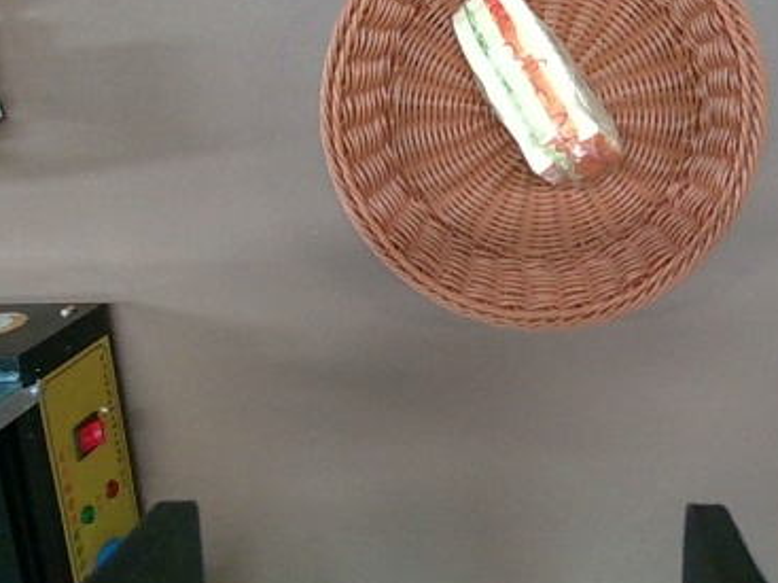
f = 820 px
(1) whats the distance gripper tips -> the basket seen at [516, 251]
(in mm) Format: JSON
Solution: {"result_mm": 447}
